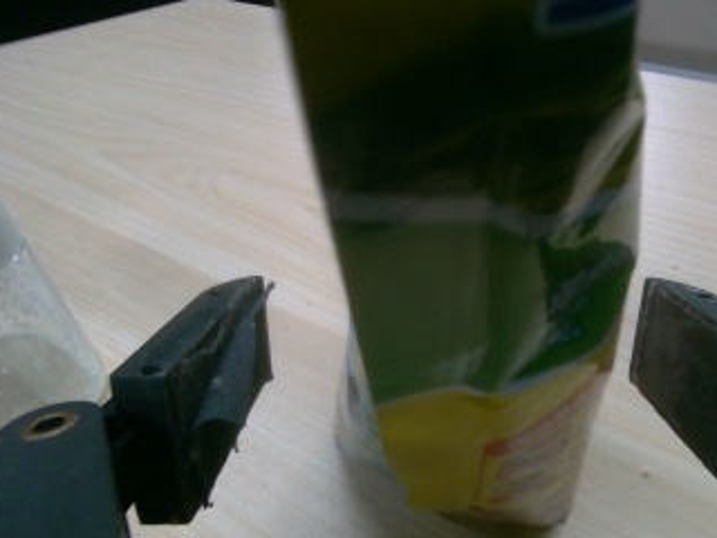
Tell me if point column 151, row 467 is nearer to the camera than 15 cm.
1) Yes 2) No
1
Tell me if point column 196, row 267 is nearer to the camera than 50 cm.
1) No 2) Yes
2
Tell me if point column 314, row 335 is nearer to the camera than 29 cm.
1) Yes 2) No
1
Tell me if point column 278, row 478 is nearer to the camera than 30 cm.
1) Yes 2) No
1
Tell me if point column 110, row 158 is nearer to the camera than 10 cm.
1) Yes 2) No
2
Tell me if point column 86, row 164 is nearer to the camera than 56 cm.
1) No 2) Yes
2
